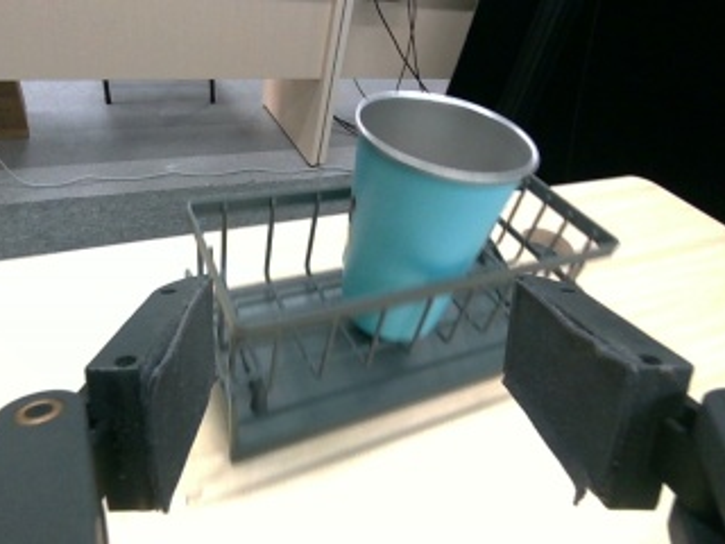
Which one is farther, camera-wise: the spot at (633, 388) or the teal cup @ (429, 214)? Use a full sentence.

Of the spot at (633, 388) and the teal cup @ (429, 214), the more distant from the viewpoint is the teal cup @ (429, 214).

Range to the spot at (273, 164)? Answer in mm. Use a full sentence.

The spot at (273, 164) lies at roughly 1766 millimetres from the camera.

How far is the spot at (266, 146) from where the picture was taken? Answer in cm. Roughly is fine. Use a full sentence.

Measured from the camera, the spot at (266, 146) is 187 centimetres away.

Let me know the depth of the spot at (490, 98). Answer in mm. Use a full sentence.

The distance between the lens and the spot at (490, 98) is 1541 millimetres.

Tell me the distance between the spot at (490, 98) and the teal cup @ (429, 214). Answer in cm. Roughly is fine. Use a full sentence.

The vector from the spot at (490, 98) to the teal cup @ (429, 214) has a length of 147 centimetres.

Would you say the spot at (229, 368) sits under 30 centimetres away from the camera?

Yes

